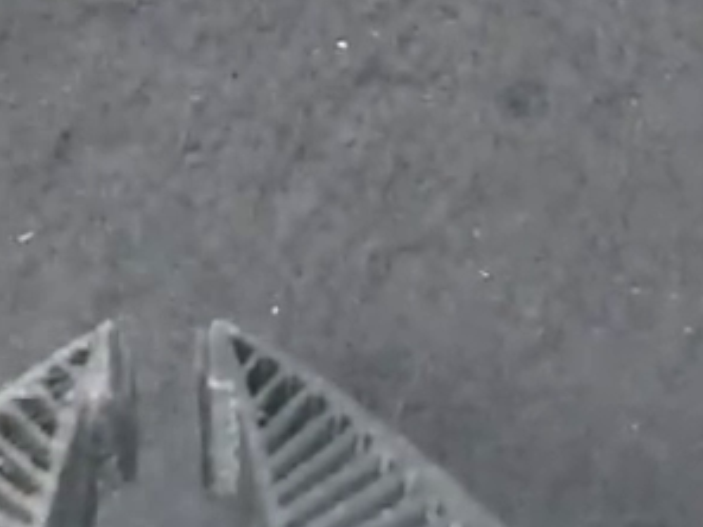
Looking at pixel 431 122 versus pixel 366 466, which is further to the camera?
pixel 431 122

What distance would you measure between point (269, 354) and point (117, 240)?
1.53 inches

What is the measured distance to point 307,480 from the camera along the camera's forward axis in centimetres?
10.5

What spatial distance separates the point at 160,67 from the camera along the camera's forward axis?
6.11 inches

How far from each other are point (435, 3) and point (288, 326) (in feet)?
0.17

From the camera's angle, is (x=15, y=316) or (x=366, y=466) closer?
(x=366, y=466)

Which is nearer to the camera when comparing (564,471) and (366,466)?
(366,466)

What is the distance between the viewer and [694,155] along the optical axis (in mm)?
165

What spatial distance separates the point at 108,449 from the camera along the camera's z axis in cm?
11.7

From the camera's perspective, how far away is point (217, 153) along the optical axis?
0.15 m

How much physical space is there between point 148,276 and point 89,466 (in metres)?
0.04

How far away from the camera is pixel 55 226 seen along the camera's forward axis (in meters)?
0.15

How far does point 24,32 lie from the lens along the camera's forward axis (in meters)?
0.15

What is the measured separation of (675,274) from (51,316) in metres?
0.09

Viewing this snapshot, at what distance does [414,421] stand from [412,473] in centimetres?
4.8

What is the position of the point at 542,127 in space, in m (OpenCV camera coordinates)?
(0.028, -0.020, 0.162)

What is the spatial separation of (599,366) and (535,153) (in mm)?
32

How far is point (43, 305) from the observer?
0.15 meters

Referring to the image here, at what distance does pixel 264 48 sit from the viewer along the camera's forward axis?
158 mm

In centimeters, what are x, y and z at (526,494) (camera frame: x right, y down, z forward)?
(2.4, 3.2, 15.3)

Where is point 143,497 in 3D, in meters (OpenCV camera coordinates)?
(-0.028, 0.032, 0.146)
